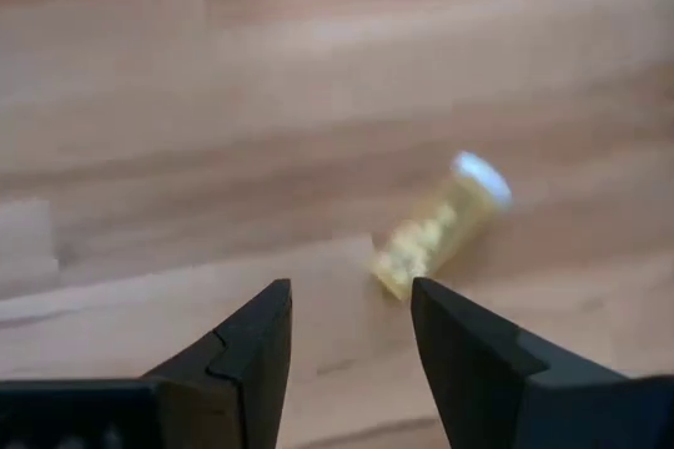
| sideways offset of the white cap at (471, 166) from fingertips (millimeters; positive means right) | 59 |
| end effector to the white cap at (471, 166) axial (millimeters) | 89 |
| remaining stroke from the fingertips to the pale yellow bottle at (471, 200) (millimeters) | 84 |
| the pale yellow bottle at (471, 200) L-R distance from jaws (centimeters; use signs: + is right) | 5.9 |
